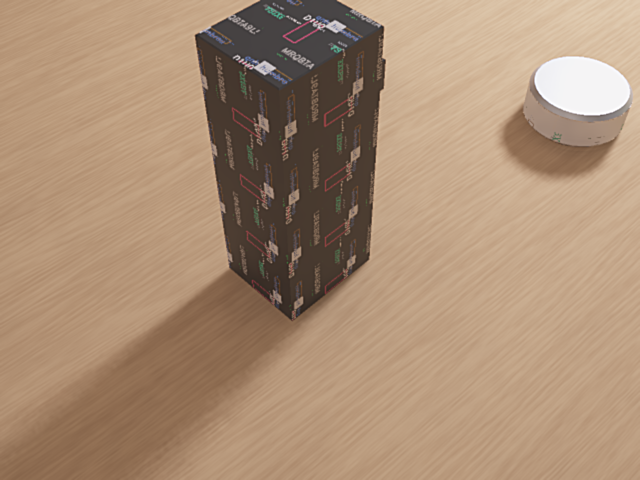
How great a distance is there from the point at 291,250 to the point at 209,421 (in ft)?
0.392

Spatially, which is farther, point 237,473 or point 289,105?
point 237,473

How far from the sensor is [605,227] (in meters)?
0.598

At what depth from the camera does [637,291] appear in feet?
1.831

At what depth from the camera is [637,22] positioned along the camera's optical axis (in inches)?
30.50

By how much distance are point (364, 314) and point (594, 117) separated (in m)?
0.256

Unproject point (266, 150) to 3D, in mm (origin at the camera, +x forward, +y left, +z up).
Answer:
(435, 30, 50)

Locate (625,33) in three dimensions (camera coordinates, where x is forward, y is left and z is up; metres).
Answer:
(0.763, -0.296, 0.200)

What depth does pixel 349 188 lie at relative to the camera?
49.8 cm

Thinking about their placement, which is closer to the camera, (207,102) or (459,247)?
(207,102)

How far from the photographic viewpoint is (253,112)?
1.385ft

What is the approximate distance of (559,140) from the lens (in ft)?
2.141

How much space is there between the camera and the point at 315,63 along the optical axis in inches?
15.93

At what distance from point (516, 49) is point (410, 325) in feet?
1.116

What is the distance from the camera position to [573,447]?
0.481 m

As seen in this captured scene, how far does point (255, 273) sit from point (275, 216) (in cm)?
8.3

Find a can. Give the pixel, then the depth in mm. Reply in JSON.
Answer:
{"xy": [577, 101], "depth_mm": 641}

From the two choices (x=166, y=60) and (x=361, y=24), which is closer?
(x=361, y=24)
